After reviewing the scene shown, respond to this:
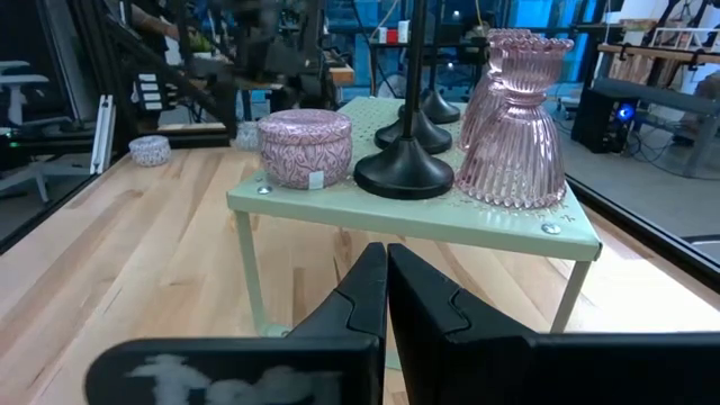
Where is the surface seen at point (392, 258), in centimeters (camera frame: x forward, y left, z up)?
(9.5, -0.8, -1.4)

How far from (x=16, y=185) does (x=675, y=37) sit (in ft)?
16.303

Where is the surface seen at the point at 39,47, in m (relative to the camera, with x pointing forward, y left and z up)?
(2.444, 2.142, 1.038)

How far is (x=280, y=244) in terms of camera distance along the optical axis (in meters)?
0.424

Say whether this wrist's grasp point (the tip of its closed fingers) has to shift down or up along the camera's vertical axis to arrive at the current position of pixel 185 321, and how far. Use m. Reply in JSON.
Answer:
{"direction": "down", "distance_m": 0.084}

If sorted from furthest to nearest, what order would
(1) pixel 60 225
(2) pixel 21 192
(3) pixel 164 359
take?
(2) pixel 21 192 → (1) pixel 60 225 → (3) pixel 164 359

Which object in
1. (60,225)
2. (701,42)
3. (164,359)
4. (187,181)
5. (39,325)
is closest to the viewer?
(164,359)

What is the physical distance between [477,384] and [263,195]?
200 millimetres

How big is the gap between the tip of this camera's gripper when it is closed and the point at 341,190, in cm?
13.3

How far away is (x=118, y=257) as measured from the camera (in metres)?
0.401

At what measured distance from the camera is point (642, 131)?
307.6 cm

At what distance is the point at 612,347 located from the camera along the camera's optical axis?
3.6 centimetres

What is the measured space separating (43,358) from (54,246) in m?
0.181

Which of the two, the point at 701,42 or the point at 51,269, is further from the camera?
the point at 701,42

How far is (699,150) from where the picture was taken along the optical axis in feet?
8.456

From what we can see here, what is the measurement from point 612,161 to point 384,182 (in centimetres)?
340.1

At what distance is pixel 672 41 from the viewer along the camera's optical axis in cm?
282.9

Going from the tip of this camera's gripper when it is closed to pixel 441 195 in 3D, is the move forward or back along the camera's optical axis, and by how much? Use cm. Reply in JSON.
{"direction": "forward", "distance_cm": 12.3}

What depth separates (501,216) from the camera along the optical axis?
209mm

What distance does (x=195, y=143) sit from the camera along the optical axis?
28.47 inches

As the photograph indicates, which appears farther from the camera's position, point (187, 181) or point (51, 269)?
point (187, 181)

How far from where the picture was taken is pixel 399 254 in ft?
0.318

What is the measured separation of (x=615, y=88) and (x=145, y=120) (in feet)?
11.656

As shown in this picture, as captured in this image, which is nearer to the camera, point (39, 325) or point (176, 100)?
point (39, 325)

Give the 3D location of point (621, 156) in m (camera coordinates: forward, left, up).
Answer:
(3.046, -2.192, 0.382)

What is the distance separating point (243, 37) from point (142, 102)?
13.50 inches

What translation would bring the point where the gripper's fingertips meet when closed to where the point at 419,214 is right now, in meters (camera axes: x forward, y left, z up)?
(0.102, -0.024, 0.012)
